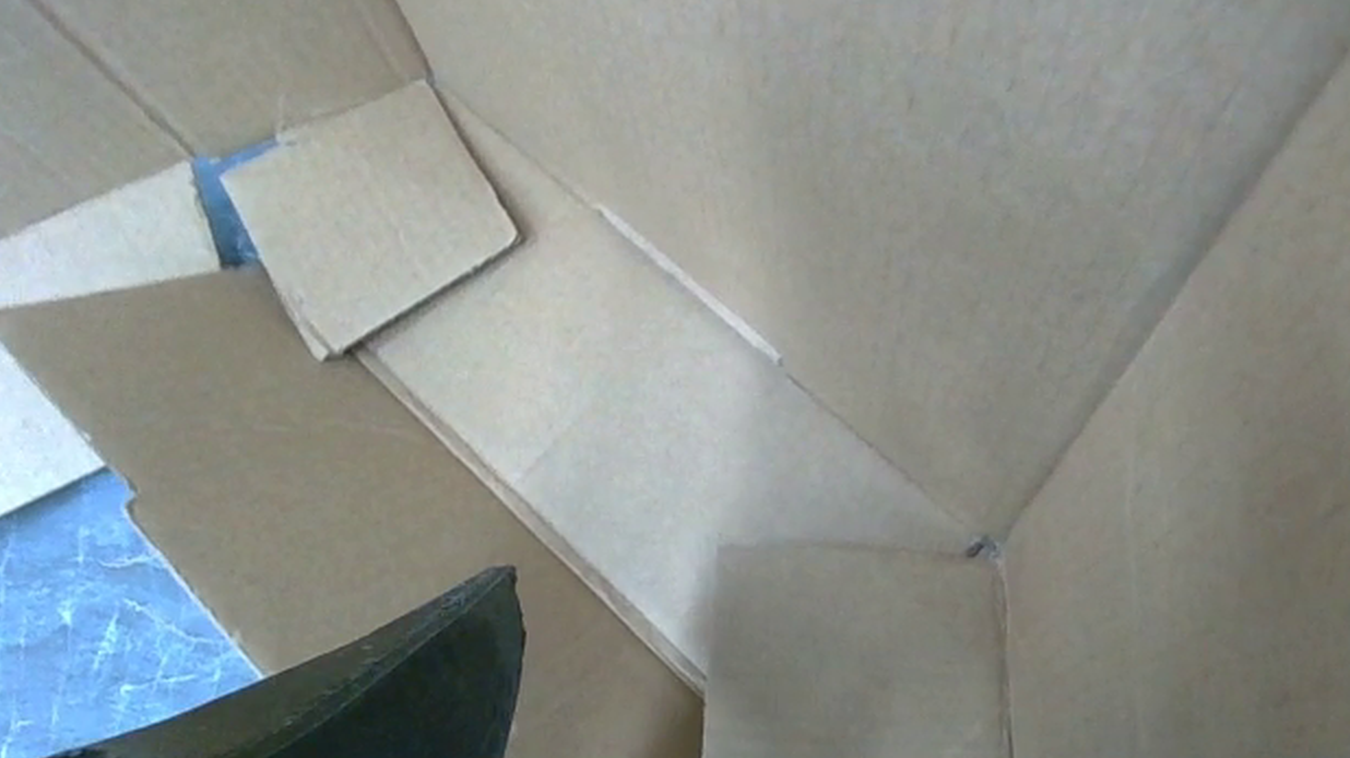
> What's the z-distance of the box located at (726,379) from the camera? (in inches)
The depth is 8.2 inches.
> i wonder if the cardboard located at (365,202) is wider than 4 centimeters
Yes.
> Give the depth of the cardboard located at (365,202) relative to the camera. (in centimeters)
I'd say 22.6 centimeters.
